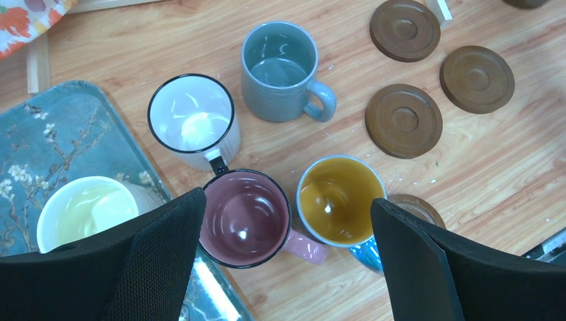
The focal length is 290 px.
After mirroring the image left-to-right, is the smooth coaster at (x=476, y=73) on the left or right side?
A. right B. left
B.
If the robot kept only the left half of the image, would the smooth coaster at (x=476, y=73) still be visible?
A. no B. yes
A.
